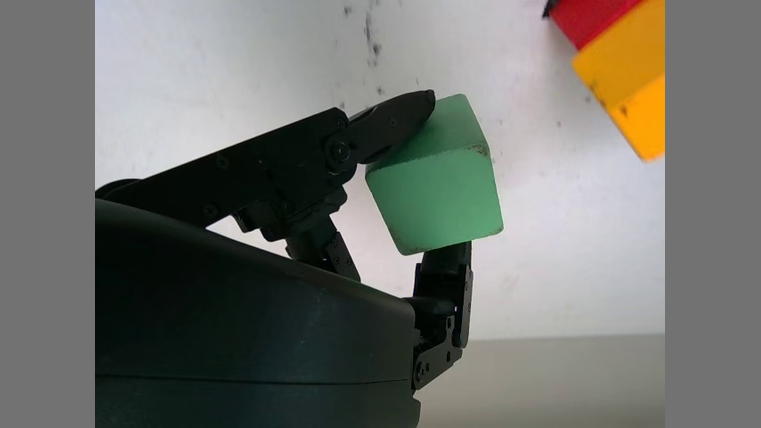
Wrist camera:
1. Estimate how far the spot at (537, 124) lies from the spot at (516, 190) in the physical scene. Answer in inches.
about 3.1 in
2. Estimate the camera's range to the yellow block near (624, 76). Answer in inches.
about 6.0 in
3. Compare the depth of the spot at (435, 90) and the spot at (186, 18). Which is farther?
the spot at (435, 90)
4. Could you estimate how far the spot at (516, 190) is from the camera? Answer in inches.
about 13.2 in
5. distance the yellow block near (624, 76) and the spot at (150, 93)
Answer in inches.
about 11.2 in
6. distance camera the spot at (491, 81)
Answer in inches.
about 9.6 in
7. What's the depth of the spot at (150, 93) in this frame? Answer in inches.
about 9.5 in
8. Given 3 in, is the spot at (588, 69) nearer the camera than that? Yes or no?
no
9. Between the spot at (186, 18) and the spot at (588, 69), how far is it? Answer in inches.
about 8.8 in
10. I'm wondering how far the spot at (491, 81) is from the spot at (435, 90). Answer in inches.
about 1.5 in
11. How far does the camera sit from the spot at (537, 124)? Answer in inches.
about 10.8 in
